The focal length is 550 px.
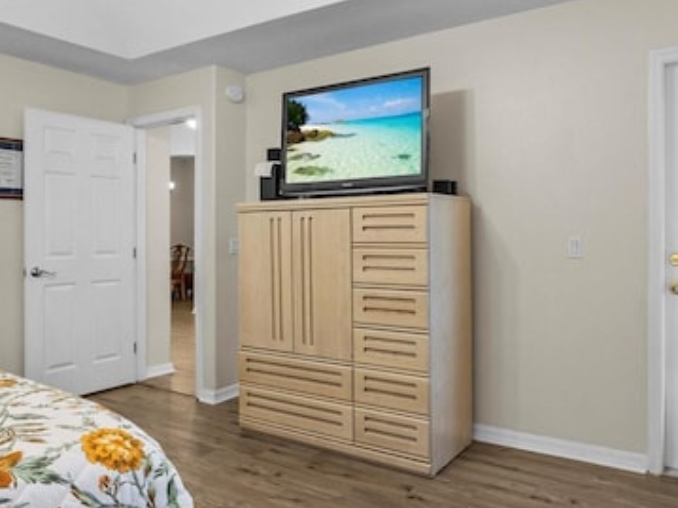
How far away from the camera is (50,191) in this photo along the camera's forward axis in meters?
4.05

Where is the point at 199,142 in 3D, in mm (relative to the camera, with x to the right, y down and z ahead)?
(-980, -819, 4074)

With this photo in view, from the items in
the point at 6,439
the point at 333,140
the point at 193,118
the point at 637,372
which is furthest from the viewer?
the point at 193,118

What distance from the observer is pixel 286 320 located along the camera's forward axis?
328 cm

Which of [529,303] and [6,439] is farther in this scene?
[529,303]

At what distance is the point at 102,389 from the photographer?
4.44 meters

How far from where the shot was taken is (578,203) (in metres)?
2.69

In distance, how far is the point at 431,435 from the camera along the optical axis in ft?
8.91

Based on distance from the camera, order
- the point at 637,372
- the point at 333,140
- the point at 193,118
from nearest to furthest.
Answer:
the point at 637,372
the point at 333,140
the point at 193,118

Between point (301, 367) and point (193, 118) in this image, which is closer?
point (301, 367)

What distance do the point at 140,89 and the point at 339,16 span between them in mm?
2221

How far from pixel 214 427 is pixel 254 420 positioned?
30 centimetres

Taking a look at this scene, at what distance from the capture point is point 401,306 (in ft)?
9.14

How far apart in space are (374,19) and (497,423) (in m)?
2.35

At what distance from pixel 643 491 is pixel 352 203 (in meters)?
1.93

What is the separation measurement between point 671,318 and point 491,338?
0.92m

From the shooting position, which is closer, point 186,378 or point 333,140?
point 333,140

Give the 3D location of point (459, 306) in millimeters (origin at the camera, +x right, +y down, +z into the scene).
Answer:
(663, 277, 2933)

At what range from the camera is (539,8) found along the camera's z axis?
2.73m

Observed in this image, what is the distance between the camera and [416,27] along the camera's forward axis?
10.1 ft

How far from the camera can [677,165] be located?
2.43 m

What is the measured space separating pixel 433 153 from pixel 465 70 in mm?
512

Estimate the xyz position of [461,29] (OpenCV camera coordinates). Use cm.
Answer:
(71, -130, 302)
